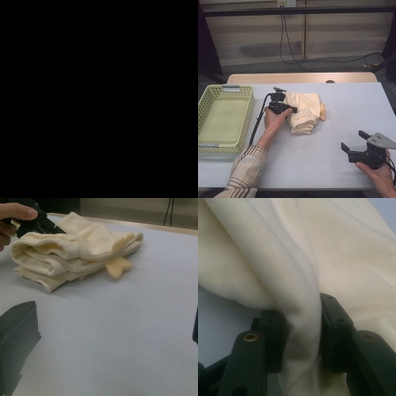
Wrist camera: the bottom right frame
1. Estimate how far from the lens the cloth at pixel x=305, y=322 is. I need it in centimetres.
8.1
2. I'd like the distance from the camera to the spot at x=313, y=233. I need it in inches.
4.4
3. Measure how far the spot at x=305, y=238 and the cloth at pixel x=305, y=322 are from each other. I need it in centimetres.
4.9
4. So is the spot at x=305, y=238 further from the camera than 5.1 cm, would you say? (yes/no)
Yes.
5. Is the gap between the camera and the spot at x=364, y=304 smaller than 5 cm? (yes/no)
No.
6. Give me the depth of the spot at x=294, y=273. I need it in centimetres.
7.9
